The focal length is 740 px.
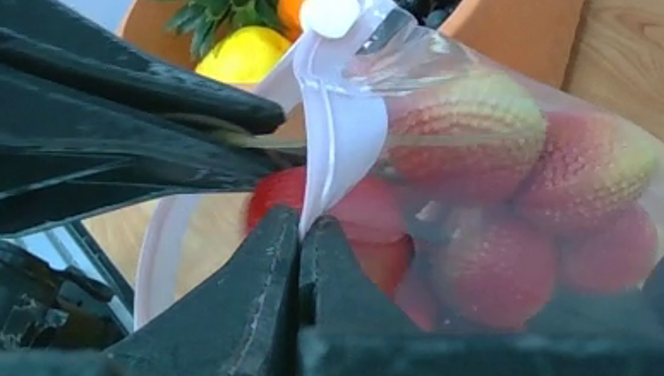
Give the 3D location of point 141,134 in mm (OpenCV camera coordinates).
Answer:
(-43, -12, 166)

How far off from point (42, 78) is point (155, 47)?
0.361 meters

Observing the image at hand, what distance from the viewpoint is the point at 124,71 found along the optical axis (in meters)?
0.166

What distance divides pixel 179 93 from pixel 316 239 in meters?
0.067

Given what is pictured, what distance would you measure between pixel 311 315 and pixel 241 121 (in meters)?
0.096

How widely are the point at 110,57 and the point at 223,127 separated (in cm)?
3.2

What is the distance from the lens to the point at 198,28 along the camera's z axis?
489 mm

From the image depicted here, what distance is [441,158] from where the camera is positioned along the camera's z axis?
0.166 m

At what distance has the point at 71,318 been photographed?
0.554 meters

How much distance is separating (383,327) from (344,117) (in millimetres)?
73

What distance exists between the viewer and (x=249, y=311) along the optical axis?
0.093 meters

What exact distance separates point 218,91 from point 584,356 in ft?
0.507

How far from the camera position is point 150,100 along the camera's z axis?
0.171 metres

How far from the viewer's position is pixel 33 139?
0.495 feet

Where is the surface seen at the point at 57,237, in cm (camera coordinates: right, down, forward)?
(-25.1, 4.5, 67.8)

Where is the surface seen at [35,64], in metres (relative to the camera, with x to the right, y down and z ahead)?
(-0.063, -0.027, 0.155)

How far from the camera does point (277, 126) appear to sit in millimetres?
190

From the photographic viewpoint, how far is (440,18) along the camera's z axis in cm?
44.1
